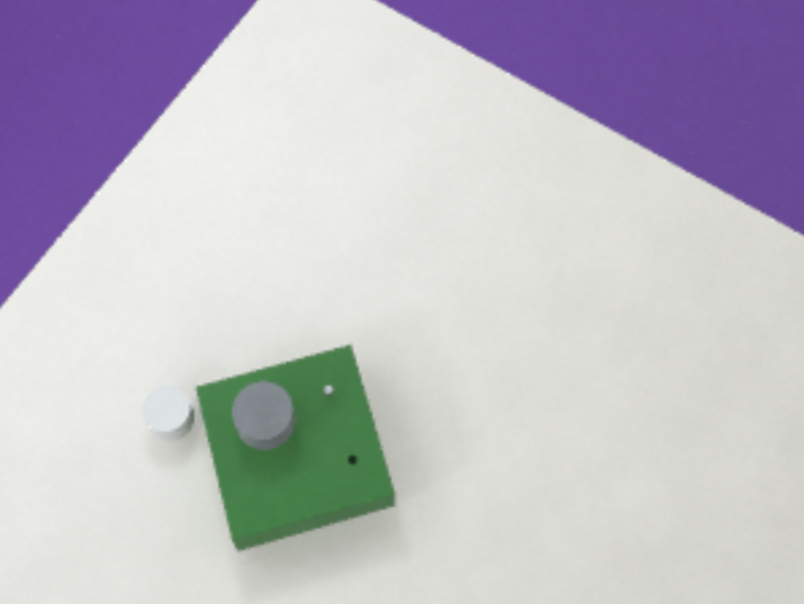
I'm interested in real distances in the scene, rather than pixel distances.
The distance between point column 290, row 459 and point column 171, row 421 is 0.092 metres.
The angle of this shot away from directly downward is 21 degrees.
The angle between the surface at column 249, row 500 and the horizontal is 0 degrees.
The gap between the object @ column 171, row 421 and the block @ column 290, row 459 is 0.007 metres.
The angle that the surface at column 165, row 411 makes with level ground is 1 degree.
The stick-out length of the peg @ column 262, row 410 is 0.025 metres.
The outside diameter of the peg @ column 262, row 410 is 0.041 metres.
